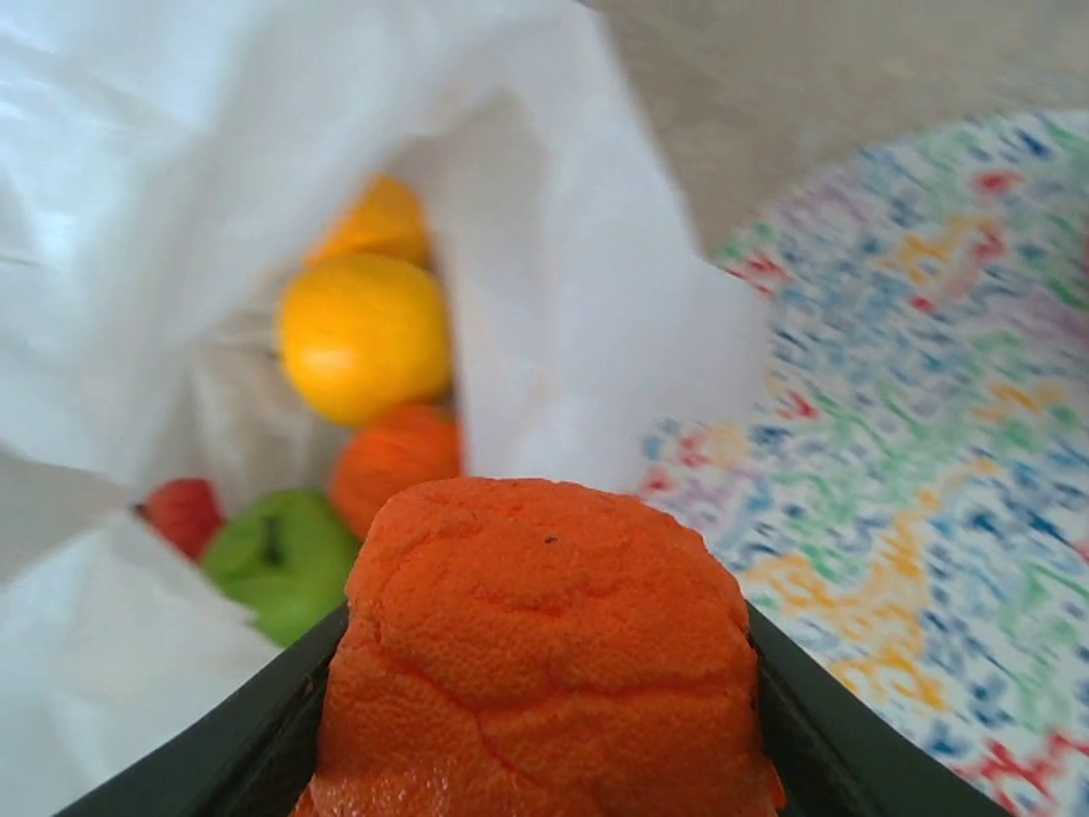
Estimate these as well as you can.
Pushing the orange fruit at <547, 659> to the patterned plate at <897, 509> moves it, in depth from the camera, farther
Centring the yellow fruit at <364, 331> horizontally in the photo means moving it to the right.
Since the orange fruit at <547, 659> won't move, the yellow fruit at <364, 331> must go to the right in the image to meet it.
